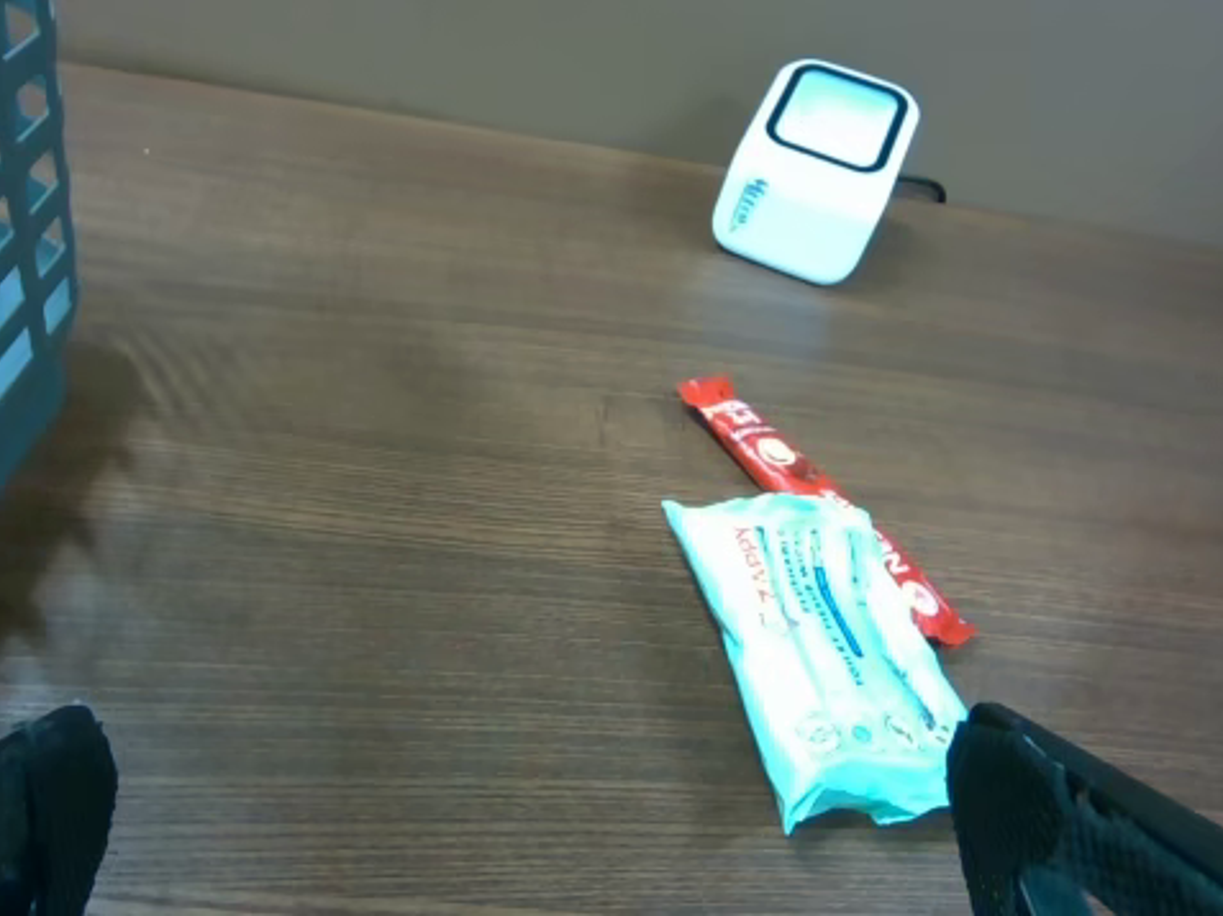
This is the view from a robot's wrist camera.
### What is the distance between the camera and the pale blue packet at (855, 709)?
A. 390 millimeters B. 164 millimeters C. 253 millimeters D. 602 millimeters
C

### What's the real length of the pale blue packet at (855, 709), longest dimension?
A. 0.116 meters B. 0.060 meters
A

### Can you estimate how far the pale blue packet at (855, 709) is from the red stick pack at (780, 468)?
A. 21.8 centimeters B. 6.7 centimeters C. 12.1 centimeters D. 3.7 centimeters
C

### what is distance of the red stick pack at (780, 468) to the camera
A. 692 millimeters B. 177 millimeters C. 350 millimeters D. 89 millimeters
C

